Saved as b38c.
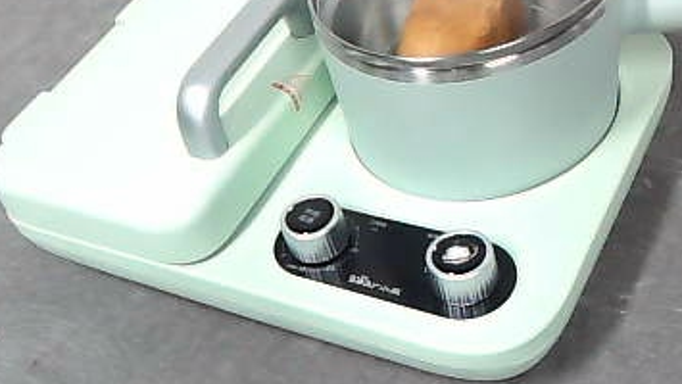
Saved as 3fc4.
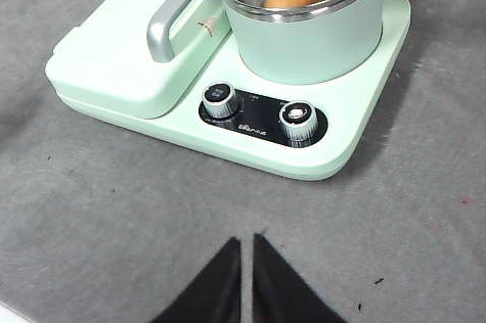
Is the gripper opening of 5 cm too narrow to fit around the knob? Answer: no
